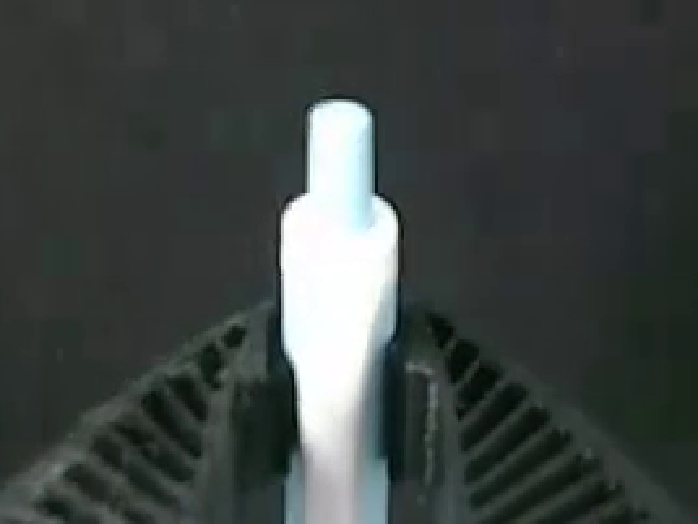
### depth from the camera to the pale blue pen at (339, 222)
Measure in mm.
121

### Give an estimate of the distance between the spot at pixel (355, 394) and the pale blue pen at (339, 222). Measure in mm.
20

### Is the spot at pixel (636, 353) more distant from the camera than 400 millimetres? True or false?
false

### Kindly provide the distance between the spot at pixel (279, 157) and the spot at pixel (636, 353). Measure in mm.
80

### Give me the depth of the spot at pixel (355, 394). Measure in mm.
130

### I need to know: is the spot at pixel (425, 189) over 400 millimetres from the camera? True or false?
false

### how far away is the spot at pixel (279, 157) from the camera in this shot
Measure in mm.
236

